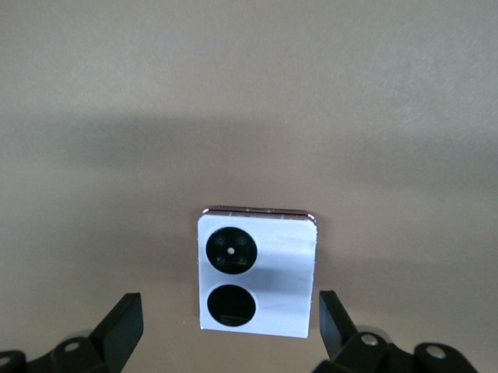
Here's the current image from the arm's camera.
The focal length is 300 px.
Depth to the phone, please.
A) 6.2 cm B) 31.1 cm C) 10.6 cm D) 18.2 cm
D)
Left or right: which way must the jaws travel to line up with the phone?
A) right B) left
A)
How far is the phone from the tool's pointing line, up or down, in the wrist camera image?
up: 1.9 cm
